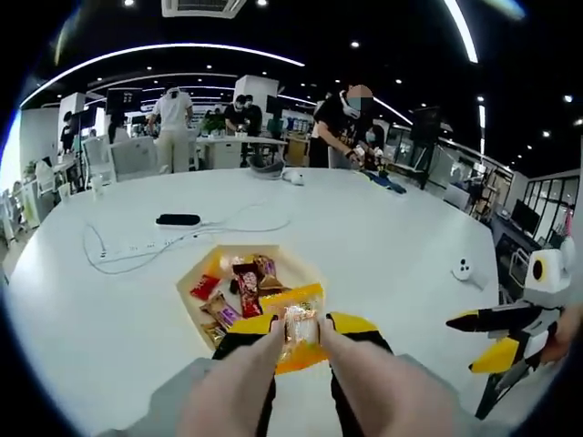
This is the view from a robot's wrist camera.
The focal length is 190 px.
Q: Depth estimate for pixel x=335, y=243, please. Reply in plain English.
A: About 44.0cm from the camera.
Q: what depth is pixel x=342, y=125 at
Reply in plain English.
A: Somewhere near 131.5cm.
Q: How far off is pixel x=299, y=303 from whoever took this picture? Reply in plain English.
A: Roughly 14.0cm.
